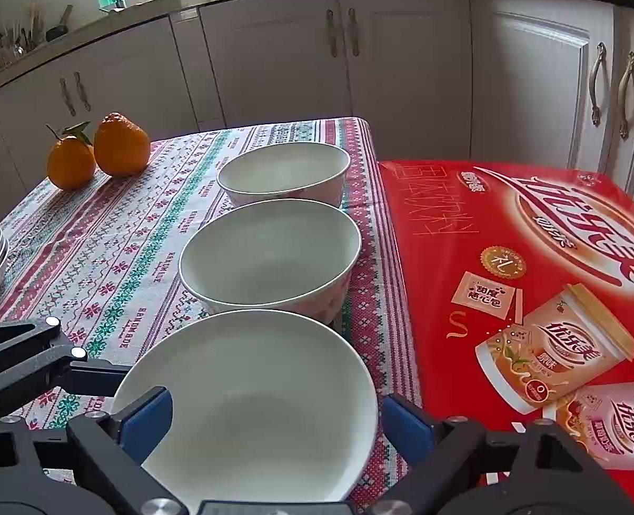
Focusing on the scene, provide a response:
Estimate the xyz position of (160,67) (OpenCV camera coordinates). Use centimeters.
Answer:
(-43.7, -57.4, 99.3)

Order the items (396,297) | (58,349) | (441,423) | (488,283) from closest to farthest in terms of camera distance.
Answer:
(441,423), (58,349), (396,297), (488,283)

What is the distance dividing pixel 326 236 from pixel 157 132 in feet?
3.506

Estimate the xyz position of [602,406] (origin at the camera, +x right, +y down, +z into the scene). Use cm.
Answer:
(18.4, 8.5, 18.6)

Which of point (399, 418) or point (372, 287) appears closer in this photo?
point (399, 418)

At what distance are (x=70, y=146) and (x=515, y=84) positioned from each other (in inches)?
36.21

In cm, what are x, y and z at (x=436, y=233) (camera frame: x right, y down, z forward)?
(10.4, -2.2, 33.1)

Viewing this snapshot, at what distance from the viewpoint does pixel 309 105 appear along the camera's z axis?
1100mm

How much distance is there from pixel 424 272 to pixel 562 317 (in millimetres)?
114

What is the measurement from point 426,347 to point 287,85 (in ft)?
3.295

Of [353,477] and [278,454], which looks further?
[278,454]

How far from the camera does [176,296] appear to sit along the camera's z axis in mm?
282

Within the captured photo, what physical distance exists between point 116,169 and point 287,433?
453 mm

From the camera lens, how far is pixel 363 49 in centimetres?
99.5

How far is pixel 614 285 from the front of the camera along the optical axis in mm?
263

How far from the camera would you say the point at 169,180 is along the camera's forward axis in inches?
18.25

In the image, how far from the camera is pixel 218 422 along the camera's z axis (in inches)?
6.84

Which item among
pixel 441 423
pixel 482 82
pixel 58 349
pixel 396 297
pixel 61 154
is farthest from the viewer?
pixel 482 82

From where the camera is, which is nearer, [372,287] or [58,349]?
[58,349]

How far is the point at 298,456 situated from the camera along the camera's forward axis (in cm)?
16.2

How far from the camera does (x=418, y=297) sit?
27.3 cm

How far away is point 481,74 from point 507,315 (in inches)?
38.51

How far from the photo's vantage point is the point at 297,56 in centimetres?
100.6
